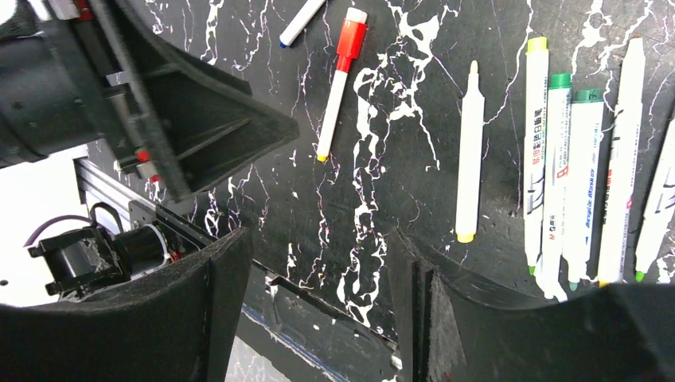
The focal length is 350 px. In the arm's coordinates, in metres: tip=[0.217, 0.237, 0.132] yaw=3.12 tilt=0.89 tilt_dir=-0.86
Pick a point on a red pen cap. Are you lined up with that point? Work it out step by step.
Red pen cap: pixel (353, 33)
Where the gripper would land, going straight down: (431, 184)
Gap right in the image ≈ -0.058 m
Gap up in the image ≈ 0.102 m
Image right, in the arm's axes = (cos(yaw), sin(yaw)) = (cos(3.12), sin(3.12)) = (-1.000, 0.022)
Image up, in the arm's axes = (-sin(yaw), cos(yaw)) = (-0.022, -1.000)
Move = gap right × image right + gap up × image up = -0.058 × (-1.000, 0.022) + 0.102 × (-0.022, -1.000) = (0.056, -0.103) m
New position = tip + move = (0.217, 0.237) + (0.056, -0.103) = (0.273, 0.134) m
Length of the move = √(0.056² + (-0.103)²) = 0.117 m
Lined up (within 0.02 m)? 0.117 ≥ 0.02, so no
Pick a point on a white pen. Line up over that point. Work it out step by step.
White pen: pixel (629, 105)
Where the gripper would land, going straight down: (431, 184)
Gap right in the image ≈ 0.099 m
Gap up in the image ≈ 0.055 m
Image right, in the arm's axes = (cos(yaw), sin(yaw)) = (cos(3.12), sin(3.12)) = (-1.000, 0.022)
Image up, in the arm's axes = (-sin(yaw), cos(yaw)) = (-0.022, -1.000)
Move = gap right × image right + gap up × image up = 0.099 × (-1.000, 0.022) + 0.055 × (-0.022, -1.000) = (-0.100, -0.053) m
New position = tip + move = (0.217, 0.237) + (-0.100, -0.053) = (0.117, 0.184) m
Length of the move = √((-0.100)² + (-0.053)²) = 0.113 m
Already lined up (within 0.02 m)? 0.113 ≥ 0.02, so no
